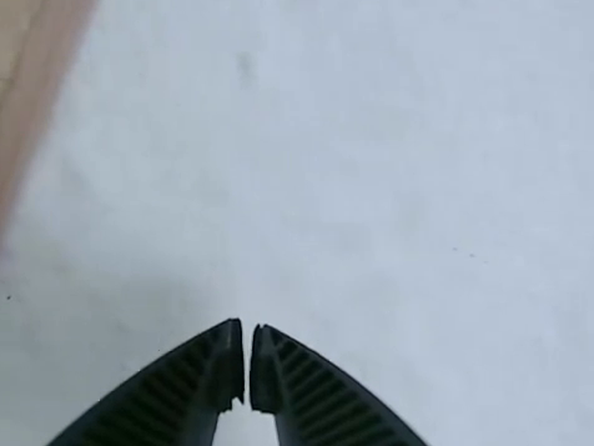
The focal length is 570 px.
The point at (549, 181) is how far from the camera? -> Roughly 16.0 cm
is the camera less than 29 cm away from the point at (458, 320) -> Yes
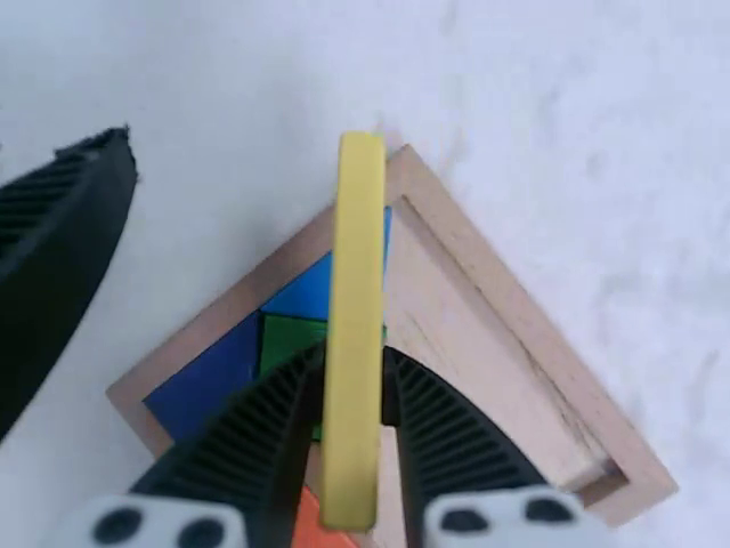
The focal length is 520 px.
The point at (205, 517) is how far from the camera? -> Roughly 7.3 cm
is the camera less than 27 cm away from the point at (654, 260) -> Yes
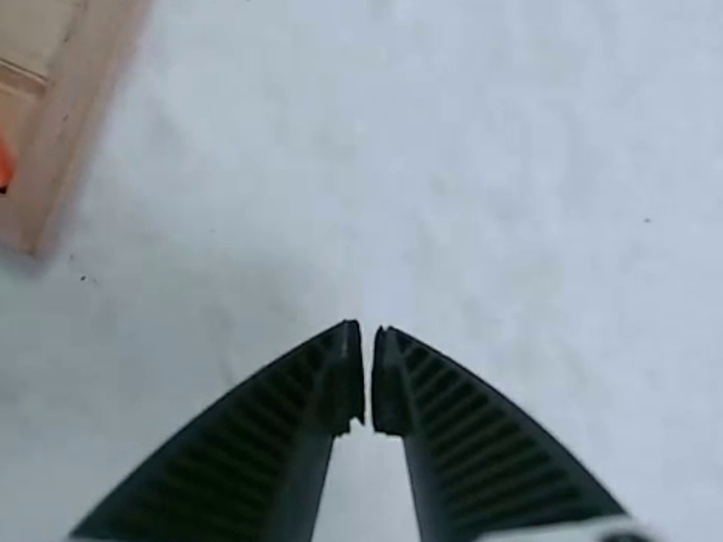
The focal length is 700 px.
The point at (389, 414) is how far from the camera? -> Roughly 12.0 cm
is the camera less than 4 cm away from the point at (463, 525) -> No
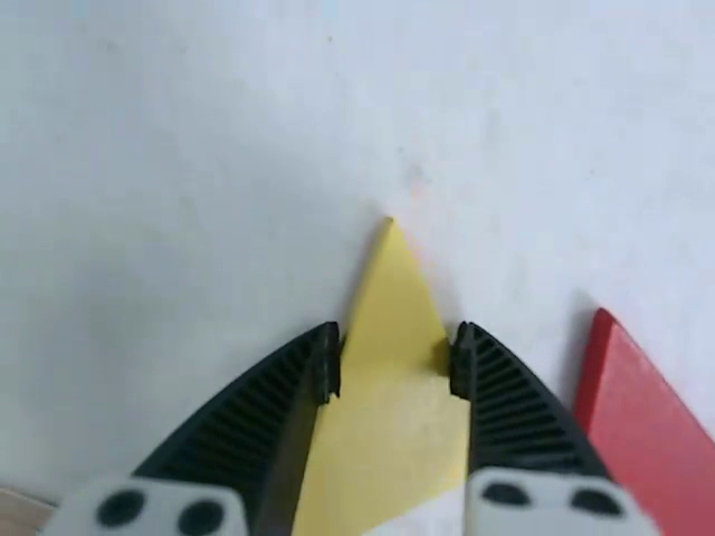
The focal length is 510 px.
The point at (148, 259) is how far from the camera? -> Roughly 12.8 cm
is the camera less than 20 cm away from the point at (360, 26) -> Yes
